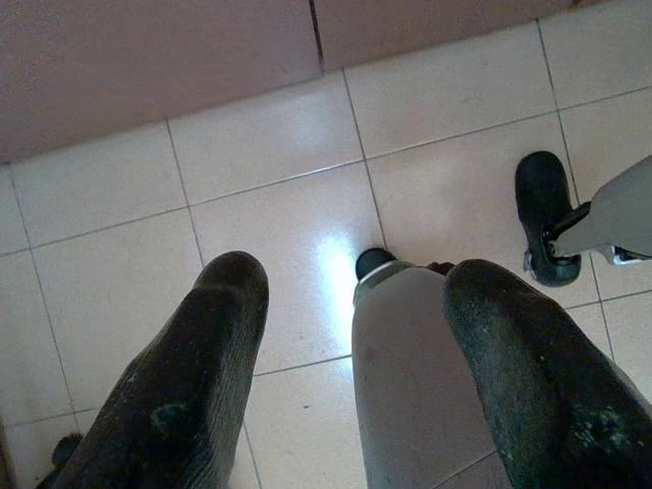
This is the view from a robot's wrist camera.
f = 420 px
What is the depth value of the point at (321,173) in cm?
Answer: 63.7
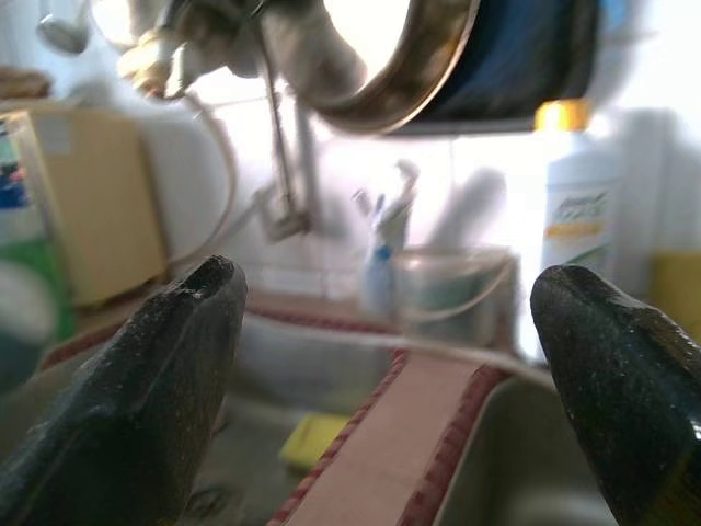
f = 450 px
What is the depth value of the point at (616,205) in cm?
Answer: 35.5
